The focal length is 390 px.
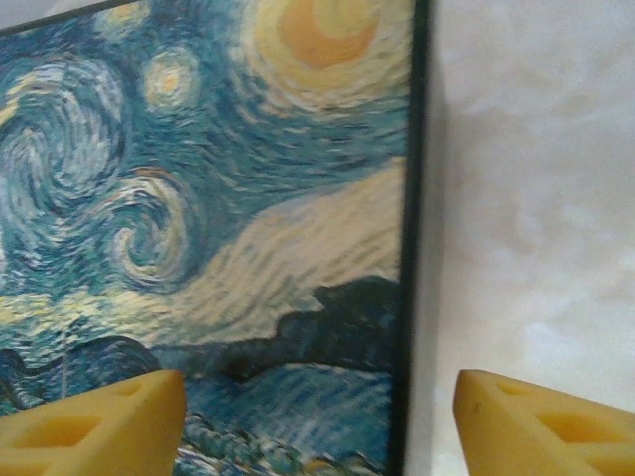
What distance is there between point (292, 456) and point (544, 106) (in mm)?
152

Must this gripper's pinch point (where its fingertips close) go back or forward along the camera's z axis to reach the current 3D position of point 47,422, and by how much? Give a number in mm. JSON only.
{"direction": "back", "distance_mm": 25}

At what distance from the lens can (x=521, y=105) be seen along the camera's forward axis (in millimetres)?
154

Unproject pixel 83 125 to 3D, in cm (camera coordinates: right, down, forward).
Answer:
(-7.5, -3.8, 12.5)

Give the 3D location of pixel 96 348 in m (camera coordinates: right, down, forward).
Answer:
(-0.066, 0.032, 0.116)

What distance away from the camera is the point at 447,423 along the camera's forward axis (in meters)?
0.156

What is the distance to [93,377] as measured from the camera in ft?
0.379

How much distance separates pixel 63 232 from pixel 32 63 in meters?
0.065

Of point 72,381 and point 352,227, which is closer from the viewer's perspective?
point 352,227

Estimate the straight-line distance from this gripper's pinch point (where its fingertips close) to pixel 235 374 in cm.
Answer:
2.1

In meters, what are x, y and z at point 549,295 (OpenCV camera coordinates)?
(0.087, 0.020, 0.146)

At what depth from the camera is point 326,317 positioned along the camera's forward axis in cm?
8.9

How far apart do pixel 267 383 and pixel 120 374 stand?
0.159 ft

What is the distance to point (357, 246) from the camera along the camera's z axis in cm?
8.7

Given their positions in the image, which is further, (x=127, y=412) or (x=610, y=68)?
(x=610, y=68)

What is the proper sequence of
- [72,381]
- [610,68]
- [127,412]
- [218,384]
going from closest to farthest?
[127,412] < [218,384] < [72,381] < [610,68]

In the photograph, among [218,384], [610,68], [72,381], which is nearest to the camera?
[218,384]

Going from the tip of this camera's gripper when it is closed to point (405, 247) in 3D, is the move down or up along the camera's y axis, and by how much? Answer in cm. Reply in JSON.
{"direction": "up", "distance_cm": 3.4}

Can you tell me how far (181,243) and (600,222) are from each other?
145mm

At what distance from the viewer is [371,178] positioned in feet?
0.285

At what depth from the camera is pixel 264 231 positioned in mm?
96

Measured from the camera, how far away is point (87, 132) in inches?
4.86

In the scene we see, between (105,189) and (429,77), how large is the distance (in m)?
0.097

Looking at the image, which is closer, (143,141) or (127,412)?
(127,412)

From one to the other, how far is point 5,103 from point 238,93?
10.3cm

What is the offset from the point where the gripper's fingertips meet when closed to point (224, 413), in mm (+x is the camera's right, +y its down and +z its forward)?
(-24, 7, 4)

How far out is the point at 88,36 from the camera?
0.416 ft
